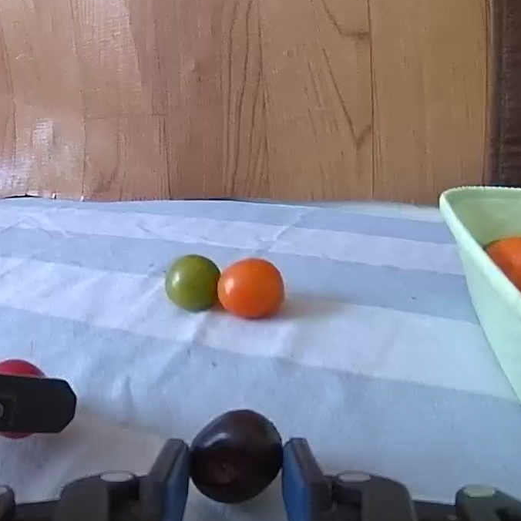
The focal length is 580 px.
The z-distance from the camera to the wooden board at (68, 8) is 465 millimeters.
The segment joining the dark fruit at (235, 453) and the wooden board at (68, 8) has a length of 482 millimeters.
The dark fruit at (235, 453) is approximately 25 millimeters in width.
